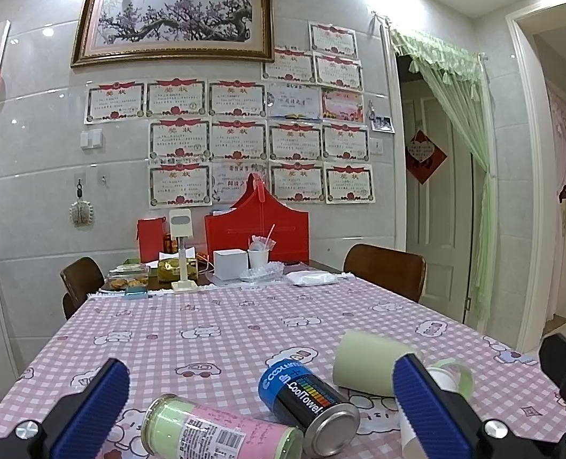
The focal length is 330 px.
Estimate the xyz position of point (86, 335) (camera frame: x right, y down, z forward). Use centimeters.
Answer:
(-38.5, 20.2, 54.1)

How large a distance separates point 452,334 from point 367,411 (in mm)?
310

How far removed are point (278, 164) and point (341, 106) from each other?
47.3 cm

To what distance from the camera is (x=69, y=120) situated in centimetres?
120.3

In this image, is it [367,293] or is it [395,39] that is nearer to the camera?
[367,293]

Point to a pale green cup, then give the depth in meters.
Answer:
[369,364], 0.360 meters

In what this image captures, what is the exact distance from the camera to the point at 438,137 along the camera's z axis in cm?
227.0

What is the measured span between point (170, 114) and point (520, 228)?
87.79 inches

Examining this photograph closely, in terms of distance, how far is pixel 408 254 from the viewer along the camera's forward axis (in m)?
1.030

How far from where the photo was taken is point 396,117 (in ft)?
5.615

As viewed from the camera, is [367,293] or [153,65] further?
[153,65]

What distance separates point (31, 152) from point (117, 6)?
2.721 feet

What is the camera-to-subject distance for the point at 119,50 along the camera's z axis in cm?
123.8

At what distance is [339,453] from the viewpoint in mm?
268

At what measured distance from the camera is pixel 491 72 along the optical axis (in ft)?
6.193

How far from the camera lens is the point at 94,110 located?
1239 mm

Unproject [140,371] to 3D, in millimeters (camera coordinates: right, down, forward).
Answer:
(-213, 210, 429)

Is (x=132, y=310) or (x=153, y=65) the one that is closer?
(x=132, y=310)
